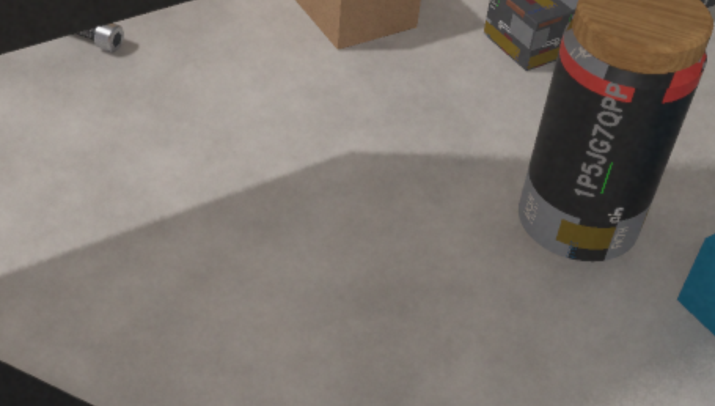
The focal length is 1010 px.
Prompt: Depth reading at the jar at (x=613, y=115) (mm)? Tell me briefly.
Response: Maybe 485 millimetres.

Prompt: Depth reading at point (x=10, y=397) (mm)? Tell me briefly.
Response: Maybe 460 millimetres.

Prompt: Depth reading at point (x=286, y=391) (mm)? Tell me briefly.
Response: Maybe 486 millimetres.

Prompt: Depth reading at point (x=384, y=372) (mm)? Tell me briefly.
Response: Maybe 498 millimetres.

Prompt: Depth reading at point (x=145, y=7) (mm)? Tell me briefly.
Response: Maybe 508 millimetres.

Prompt: Depth reading at point (x=616, y=186) (mm)? Tell me briefly.
Response: Maybe 514 millimetres.

